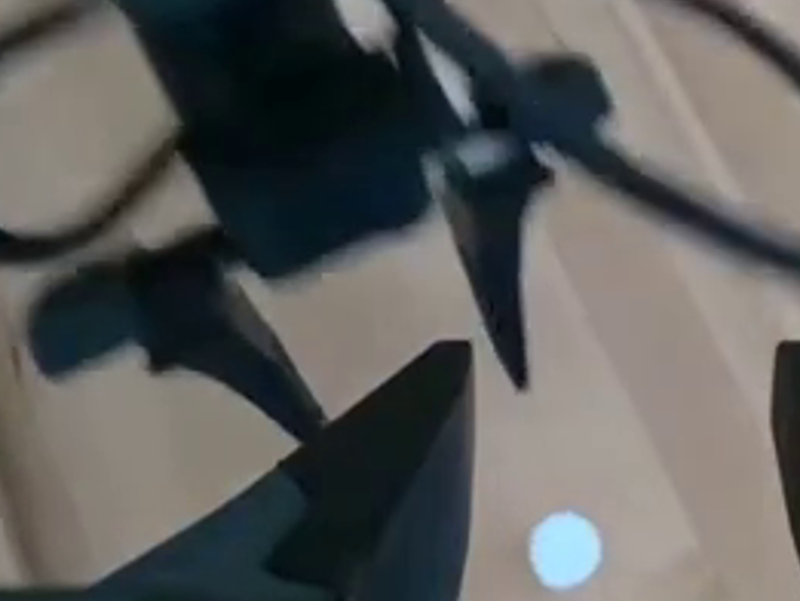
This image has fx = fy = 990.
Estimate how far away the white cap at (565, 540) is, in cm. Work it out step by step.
Real size ≈ 3.3 cm
Edges: (565, 510), (565, 590)
Size in pixels = 590 − 510 = 80 px
Distance from the camera = focal length × real size ÷ size in pixels = 990 × 3.3 ÷ 80 = 40.8 cm
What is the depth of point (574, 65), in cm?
30.0
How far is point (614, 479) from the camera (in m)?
0.431
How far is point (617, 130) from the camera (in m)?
0.483
